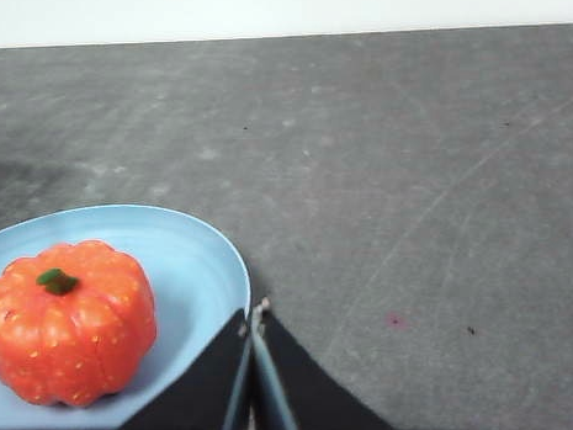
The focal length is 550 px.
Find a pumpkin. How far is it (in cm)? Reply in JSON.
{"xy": [65, 322], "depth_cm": 23.9}
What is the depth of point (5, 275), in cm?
26.6
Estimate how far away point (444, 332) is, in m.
0.28
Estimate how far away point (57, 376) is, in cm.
24.0
